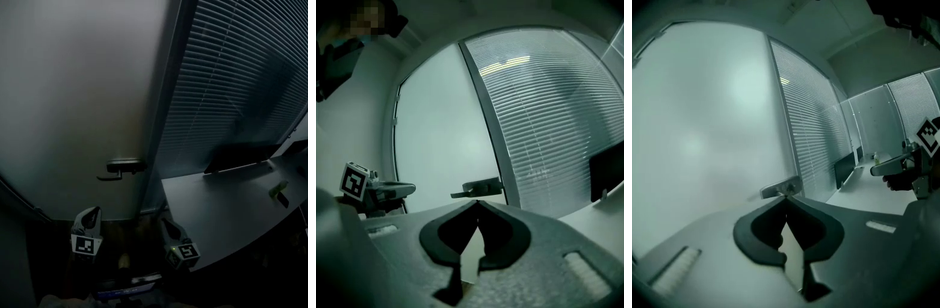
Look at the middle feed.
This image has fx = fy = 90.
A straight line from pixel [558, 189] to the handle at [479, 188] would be 0.367 meters long.
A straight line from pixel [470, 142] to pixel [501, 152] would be 0.167 meters long.
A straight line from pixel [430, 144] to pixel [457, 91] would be 0.378 meters long.
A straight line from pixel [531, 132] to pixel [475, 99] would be 0.339 meters long.
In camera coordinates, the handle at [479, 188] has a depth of 0.355 meters.
